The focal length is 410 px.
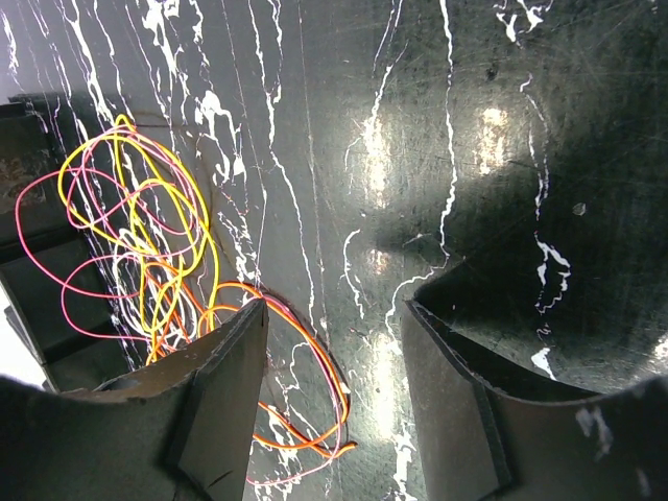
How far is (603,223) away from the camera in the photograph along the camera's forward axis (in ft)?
0.32

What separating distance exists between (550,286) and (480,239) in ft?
0.07

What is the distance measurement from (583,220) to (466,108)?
4.2 cm

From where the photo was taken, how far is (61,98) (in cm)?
31.1

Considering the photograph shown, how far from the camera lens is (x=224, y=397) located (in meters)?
0.09

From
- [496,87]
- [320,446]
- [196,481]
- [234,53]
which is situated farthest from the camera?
[320,446]

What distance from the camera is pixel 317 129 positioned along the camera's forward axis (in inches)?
5.83

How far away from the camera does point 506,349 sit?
0.425ft

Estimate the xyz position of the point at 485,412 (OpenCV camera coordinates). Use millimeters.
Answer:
(23, 25, 64)

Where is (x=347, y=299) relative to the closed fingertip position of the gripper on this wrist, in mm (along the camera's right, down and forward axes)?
(5, -1, 23)

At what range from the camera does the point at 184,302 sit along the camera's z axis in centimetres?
29.5

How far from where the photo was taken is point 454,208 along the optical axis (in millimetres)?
123

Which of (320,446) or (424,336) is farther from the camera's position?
(320,446)

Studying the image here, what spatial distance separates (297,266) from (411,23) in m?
0.11

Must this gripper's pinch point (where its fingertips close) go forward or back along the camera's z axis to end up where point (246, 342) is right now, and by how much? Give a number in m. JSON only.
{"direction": "back", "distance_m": 0.034}

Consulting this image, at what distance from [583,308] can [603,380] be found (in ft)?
0.07

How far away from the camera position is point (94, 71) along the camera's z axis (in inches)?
10.03

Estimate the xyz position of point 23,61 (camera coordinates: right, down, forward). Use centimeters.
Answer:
(-26.2, -16.2, 33.7)

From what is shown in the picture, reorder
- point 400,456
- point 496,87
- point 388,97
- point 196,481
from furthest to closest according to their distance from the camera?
1. point 400,456
2. point 388,97
3. point 496,87
4. point 196,481

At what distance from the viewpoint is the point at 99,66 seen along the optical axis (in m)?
0.25

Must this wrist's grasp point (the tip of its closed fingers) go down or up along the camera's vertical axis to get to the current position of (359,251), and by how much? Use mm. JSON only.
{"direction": "up", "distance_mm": 21}

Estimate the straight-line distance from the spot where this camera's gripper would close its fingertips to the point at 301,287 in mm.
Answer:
46

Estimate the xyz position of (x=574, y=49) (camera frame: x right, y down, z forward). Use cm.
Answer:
(5.2, -4.5, 8.9)

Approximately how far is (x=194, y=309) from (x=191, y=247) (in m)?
0.05

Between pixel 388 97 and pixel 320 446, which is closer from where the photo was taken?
pixel 388 97

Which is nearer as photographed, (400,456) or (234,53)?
(234,53)

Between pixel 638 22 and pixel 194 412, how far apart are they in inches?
4.49
